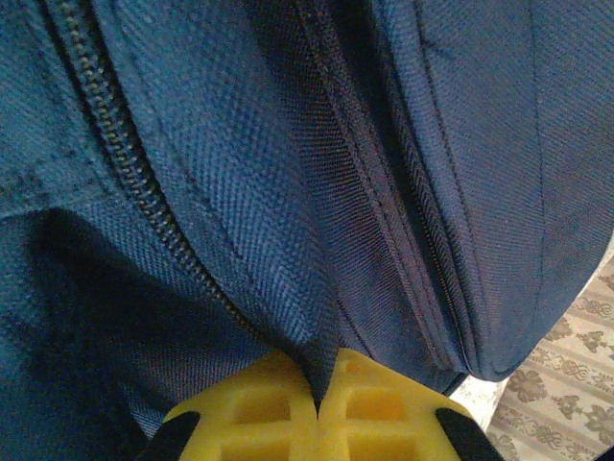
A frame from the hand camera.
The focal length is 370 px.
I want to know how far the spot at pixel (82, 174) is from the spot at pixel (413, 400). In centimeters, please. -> approx. 6.7 cm
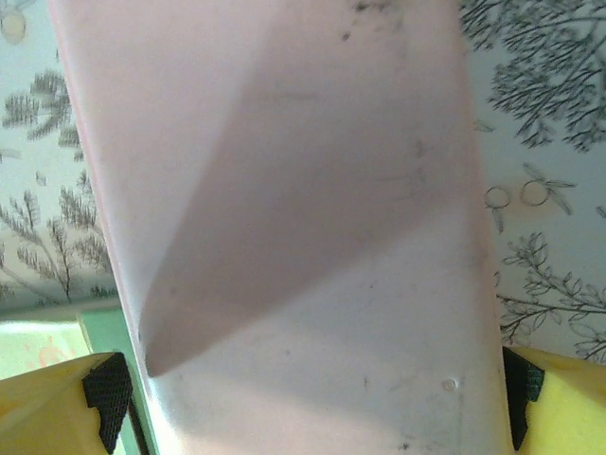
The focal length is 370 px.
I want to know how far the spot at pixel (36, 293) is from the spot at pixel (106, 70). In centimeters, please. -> approx. 10.1 cm
